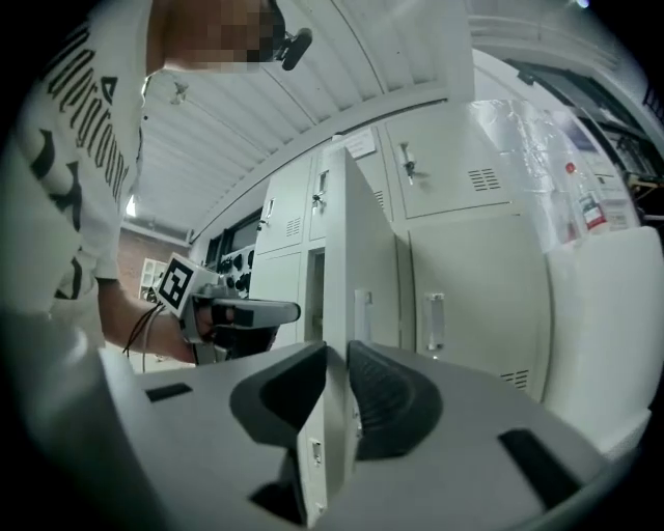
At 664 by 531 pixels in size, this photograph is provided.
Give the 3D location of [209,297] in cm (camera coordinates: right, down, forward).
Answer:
(-16.7, 4.4, 16.9)

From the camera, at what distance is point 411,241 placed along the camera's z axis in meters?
0.33

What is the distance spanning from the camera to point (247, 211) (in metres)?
2.37

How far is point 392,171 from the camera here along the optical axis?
38.7cm

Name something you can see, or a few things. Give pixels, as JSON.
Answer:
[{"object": "door", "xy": [348, 270]}]

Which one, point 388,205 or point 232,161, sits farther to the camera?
point 232,161

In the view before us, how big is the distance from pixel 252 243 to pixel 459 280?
2.63 metres

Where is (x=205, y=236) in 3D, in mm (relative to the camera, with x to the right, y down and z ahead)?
(-3284, -671, 3224)

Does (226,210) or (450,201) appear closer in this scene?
(450,201)

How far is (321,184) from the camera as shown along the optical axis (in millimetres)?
523

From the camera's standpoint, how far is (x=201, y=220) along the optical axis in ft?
9.65

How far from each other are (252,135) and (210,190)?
1.43m

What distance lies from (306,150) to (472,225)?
1.70 m

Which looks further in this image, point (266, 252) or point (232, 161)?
point (232, 161)

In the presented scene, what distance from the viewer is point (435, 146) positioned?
33.4 centimetres

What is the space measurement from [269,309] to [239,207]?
2.78m

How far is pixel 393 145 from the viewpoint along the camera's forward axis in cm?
40.4

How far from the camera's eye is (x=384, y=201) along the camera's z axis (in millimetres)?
381
